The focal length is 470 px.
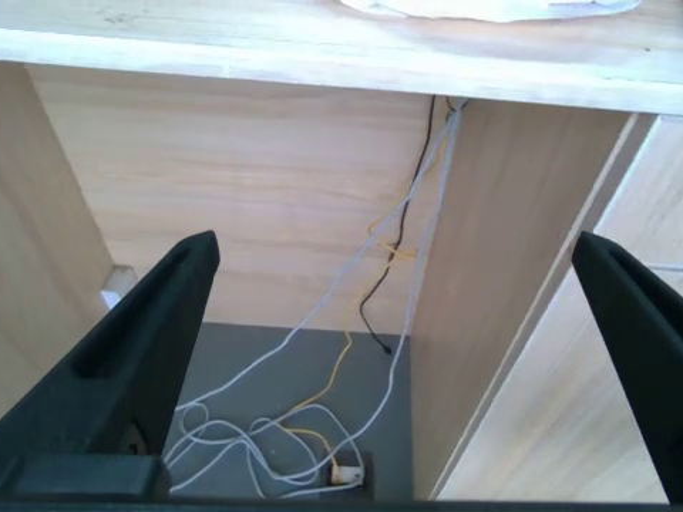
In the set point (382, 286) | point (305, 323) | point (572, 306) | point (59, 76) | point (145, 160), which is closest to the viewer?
point (572, 306)

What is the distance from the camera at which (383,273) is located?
1.158m

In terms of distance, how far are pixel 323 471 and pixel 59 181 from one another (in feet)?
2.712

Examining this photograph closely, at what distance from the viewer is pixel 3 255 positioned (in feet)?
2.793

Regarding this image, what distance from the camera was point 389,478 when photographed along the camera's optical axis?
1083mm

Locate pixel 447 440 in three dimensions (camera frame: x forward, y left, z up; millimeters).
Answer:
(746, -170, -292)

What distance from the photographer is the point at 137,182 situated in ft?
3.374

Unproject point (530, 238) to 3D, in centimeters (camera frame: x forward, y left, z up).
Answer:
(44.7, -18.0, 1.7)

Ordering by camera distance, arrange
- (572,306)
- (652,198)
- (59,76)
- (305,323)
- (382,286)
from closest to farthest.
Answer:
(652,198) → (572,306) → (59,76) → (382,286) → (305,323)

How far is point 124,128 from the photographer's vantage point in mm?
934

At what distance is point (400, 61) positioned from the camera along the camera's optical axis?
0.257m

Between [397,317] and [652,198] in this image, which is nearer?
[652,198]

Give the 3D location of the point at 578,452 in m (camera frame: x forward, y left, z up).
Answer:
(0.606, -0.311, -0.258)

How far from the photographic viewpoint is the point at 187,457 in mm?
1122

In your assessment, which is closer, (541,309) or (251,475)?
(541,309)

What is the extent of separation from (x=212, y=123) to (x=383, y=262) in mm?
482

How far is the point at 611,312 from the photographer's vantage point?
111mm

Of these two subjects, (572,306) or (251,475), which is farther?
(251,475)

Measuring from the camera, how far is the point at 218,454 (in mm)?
1124

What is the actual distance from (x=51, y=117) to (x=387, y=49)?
88.9 cm

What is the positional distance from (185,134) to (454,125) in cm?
50.2

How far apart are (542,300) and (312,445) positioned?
2.837 ft

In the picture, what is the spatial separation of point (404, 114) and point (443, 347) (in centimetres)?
42.2
